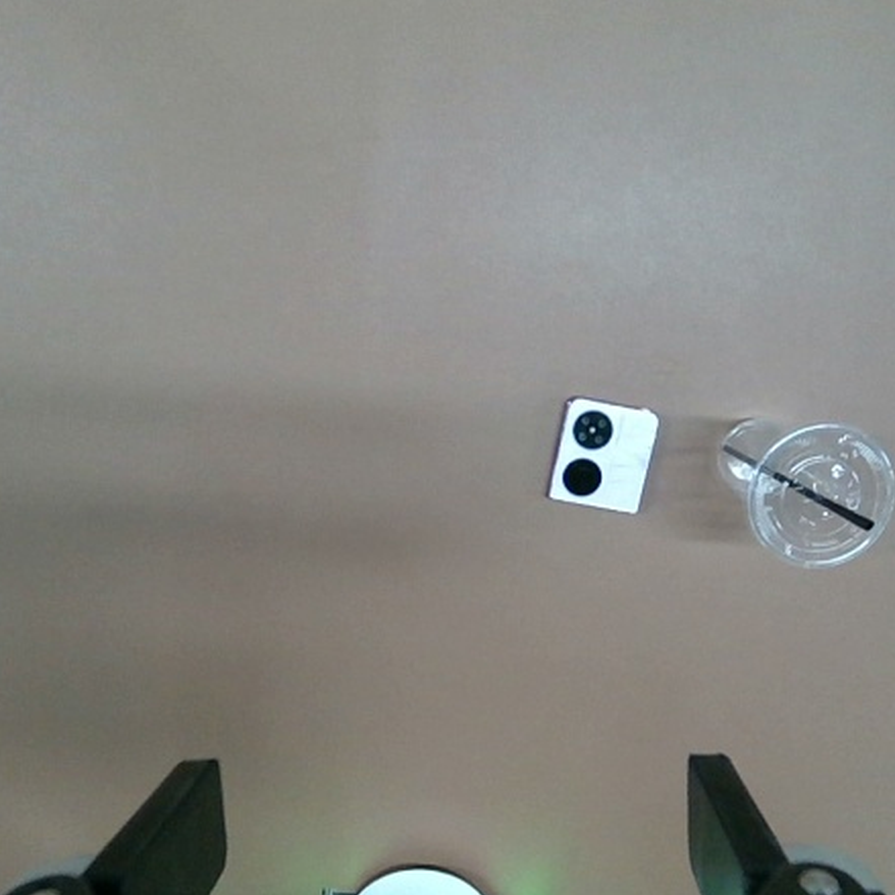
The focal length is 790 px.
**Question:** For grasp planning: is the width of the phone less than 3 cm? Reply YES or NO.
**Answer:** NO

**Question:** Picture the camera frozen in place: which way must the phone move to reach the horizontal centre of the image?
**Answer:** left

